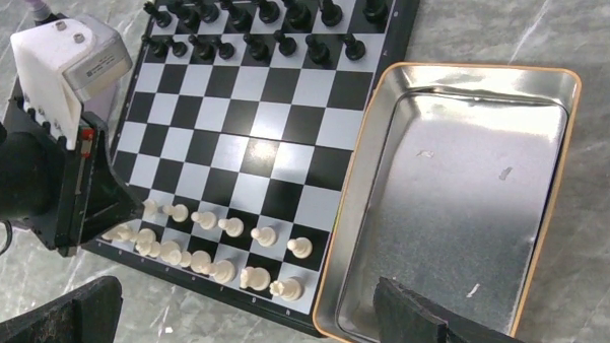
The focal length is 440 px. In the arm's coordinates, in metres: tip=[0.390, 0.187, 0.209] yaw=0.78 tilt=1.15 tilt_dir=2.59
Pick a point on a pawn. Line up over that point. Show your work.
Pawn: pixel (263, 233)
Spot straight below the gripper: (384, 310)
Error right in the picture ≈ -0.088 m
Error up in the picture ≈ 0.062 m
Picture right, in the arm's axes = (cos(yaw), sin(yaw)) = (cos(0.78), sin(0.78)) = (0.711, 0.703)
Picture up, in the arm's axes = (-sin(yaw), cos(yaw)) = (-0.703, 0.711)
Move = error right × picture right + error up × picture up = -0.088 × (0.711, 0.703) + 0.062 × (-0.703, 0.711) = (-0.106, -0.018) m
Target = tip + move = (0.390, 0.187) + (-0.106, -0.018) = (0.284, 0.169) m
Distance to move = √((-0.106)² + (-0.018)²) = 0.108 m
Lined up already (within 0.02 m)? 0.108 ≥ 0.02, so no
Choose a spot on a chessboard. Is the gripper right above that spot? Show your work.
Chessboard: pixel (235, 137)
Spot straight below the gripper: (384, 310)
Error right in the picture ≈ -0.117 m
Error up in the picture ≈ 0.153 m
Picture right, in the arm's axes = (cos(yaw), sin(yaw)) = (cos(0.78), sin(0.78)) = (0.711, 0.703)
Picture up, in the arm's axes = (-sin(yaw), cos(yaw)) = (-0.703, 0.711)
Move = error right × picture right + error up × picture up = -0.117 × (0.711, 0.703) + 0.153 × (-0.703, 0.711) = (-0.191, 0.027) m
Target = tip + move = (0.390, 0.187) + (-0.191, 0.027) = (0.199, 0.214) m
Distance to move = √((-0.191)² + 0.027²) = 0.193 m
Lined up (within 0.02 m)? 0.193 ≥ 0.02, so no
